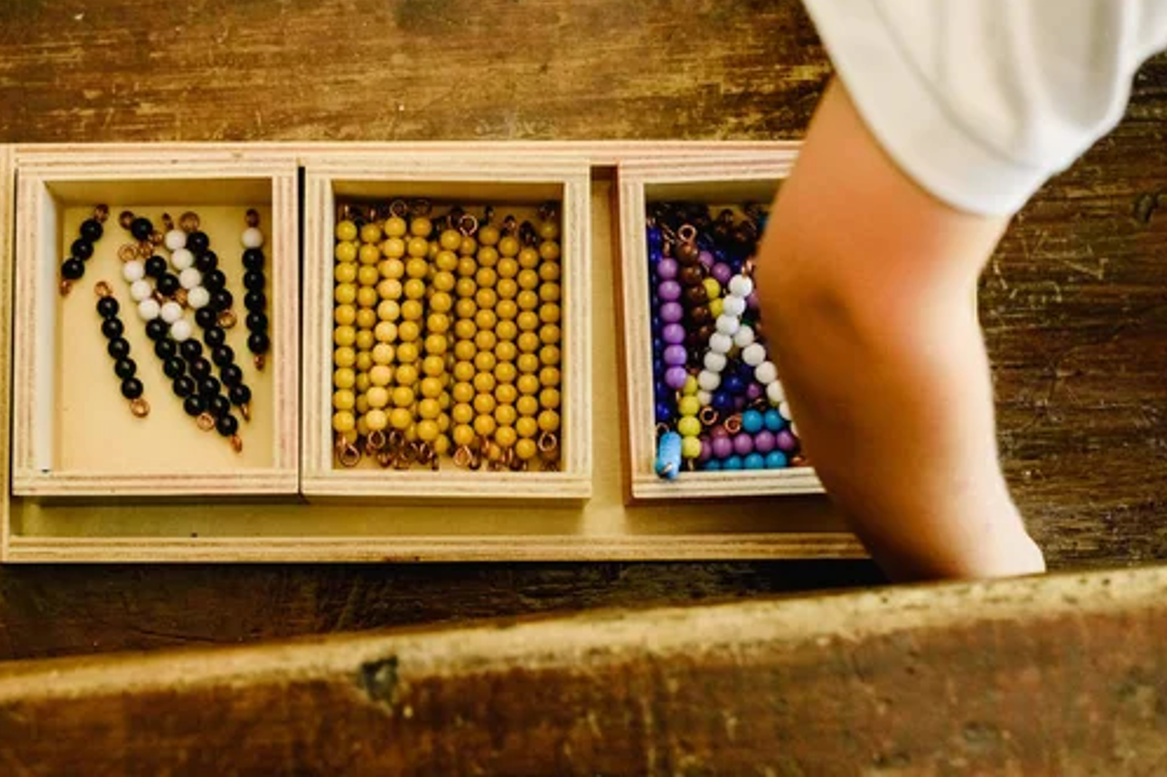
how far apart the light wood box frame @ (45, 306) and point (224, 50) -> 9.7 cm
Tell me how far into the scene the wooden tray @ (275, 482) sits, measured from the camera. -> 48.8 cm
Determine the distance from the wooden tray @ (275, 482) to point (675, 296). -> 13.2 cm
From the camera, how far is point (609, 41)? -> 53.8 cm
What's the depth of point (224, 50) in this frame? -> 54.2 cm
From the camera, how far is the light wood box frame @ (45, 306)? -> 51.4 cm
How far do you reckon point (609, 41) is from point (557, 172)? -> 5.7 cm
